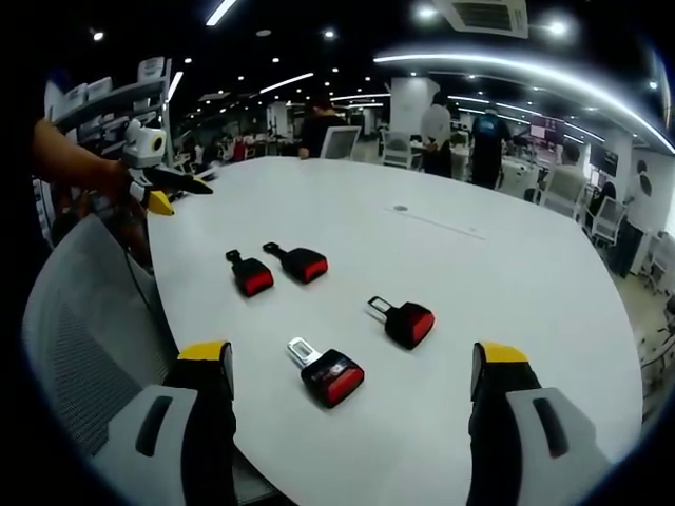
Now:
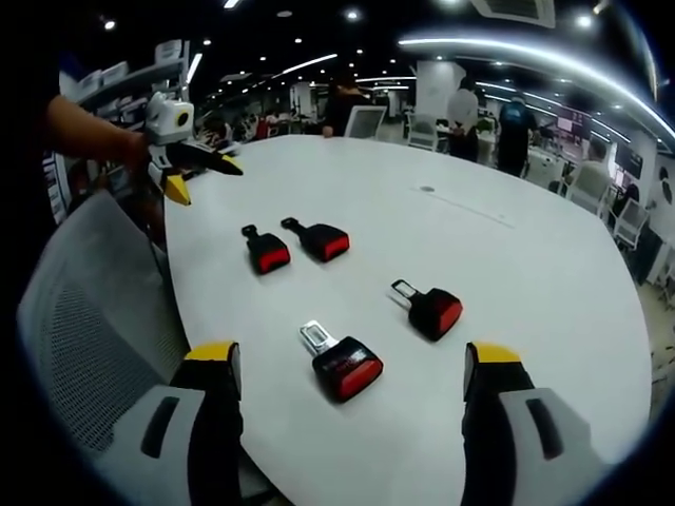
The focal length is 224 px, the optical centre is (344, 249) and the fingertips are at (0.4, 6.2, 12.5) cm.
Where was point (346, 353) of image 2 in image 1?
[330, 364]
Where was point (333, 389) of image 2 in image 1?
[321, 397]
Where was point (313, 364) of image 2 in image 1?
[301, 375]
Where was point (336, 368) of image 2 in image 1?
[323, 378]
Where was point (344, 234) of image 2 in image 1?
[322, 257]
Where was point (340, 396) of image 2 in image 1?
[327, 403]
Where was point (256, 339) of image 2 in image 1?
[247, 356]
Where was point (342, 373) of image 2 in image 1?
[328, 381]
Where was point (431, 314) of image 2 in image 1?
[406, 326]
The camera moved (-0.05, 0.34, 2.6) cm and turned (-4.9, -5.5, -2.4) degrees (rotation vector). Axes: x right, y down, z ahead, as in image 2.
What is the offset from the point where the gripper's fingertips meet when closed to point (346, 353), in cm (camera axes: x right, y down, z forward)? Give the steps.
In image 1: (330, 364)
Lens distortion: too large to triangulate
Estimated depth ~ 17.8 cm
Right of the camera ~ 0.2 cm
Down from the camera ~ 9.0 cm
Offset = (right, down, depth) - fingertips = (0.2, 9.0, 17.8) - (0.4, 6.2, 12.5) = (-0.2, 2.8, 5.3) cm
Between the fingers? no
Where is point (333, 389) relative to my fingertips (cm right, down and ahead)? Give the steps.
In image 1: (321, 397)
Lens distortion: too large to triangulate
Estimated depth ~ 16.1 cm
Right of the camera ~ -0.9 cm
Down from the camera ~ 11.7 cm
Offset = (right, down, depth) - fingertips = (-0.9, 11.7, 16.1) - (0.4, 6.2, 12.5) = (-1.3, 5.5, 3.6) cm
Between the fingers? no
